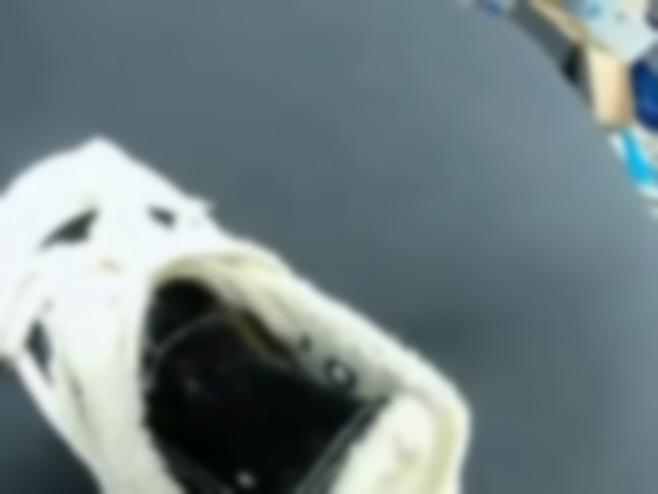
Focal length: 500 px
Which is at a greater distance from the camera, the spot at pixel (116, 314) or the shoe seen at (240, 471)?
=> the spot at pixel (116, 314)
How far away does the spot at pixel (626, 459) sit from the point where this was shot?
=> around 11.2 inches
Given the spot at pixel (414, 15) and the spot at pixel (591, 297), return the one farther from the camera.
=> the spot at pixel (414, 15)
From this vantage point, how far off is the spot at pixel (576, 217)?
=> around 15.6 inches
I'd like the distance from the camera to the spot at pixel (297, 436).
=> around 3.5 inches
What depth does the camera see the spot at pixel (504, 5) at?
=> around 64.9 inches
